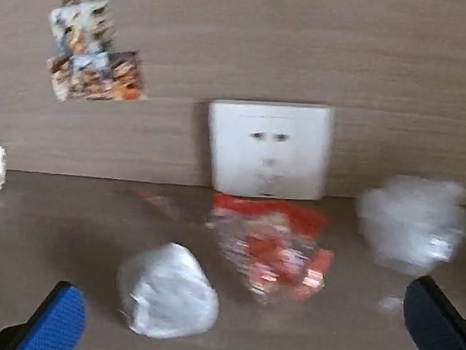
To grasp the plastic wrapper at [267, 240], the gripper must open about 2.8 inches.
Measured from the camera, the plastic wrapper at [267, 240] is 9.8 inches away.
